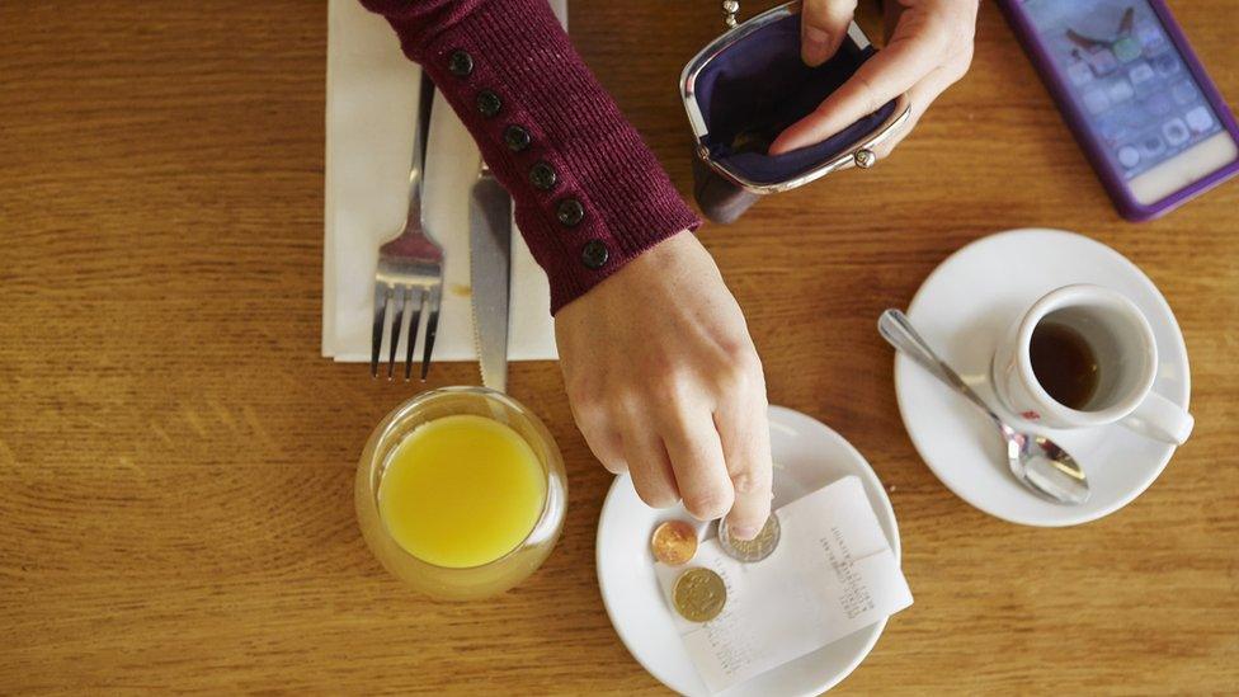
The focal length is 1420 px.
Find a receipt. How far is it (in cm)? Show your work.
Location: (795, 588)
Endpoints: (688, 654), (881, 532)
Span in the image = sqrt((881 - 688)^2 + (654 - 532)^2) = 228 px
Physical span ≈ 9.2 cm
Depth = focal length * physical span / span in the image = 1420 * 9.2 / 228 = 57.3 cm
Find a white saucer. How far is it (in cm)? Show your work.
Location: (646, 599)
Endpoints: (621, 637), (872, 472)
Span in the image = sqrt((872 - 621)^2 + (637 - 472)^2) = 300 px
Physical span ≈ 12.2 cm
Depth = focal length * physical span / span in the image = 1420 * 12.2 / 300 = 57.7 cm
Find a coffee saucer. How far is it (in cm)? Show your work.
Location: (971, 345)
Endpoints: (994, 236), (1060, 526)
Span in the image = sqrt((1060 - 994)^2 + (526 - 236)^2) = 297 px
Physical span ≈ 12.4 cm
Depth = focal length * physical span / span in the image = 1420 * 12.4 / 297 = 59.3 cm
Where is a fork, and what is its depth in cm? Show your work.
Location: (410, 265)
Endpoints: (405, 377), (428, 78)
Span in the image = sqrt((428 - 405)^2 + (377 - 78)^2) = 300 px
Physical span ≈ 12.3 cm
Depth = focal length * physical span / span in the image = 1420 * 12.3 / 300 = 58.2 cm
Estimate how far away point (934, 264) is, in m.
0.608
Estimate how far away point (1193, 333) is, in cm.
60.7
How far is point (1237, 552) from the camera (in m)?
0.600
